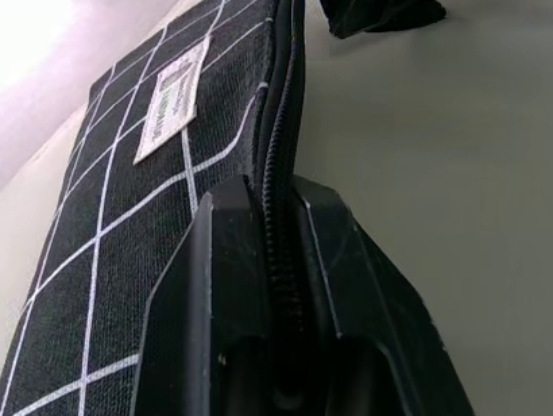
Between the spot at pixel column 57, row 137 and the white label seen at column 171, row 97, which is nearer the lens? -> the white label seen at column 171, row 97
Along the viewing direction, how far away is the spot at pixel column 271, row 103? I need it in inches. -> 4.4in
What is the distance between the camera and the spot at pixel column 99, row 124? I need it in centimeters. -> 19.2cm
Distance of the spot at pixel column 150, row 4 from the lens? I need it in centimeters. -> 29.3cm
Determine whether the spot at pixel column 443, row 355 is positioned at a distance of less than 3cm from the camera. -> no
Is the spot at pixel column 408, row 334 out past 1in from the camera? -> yes
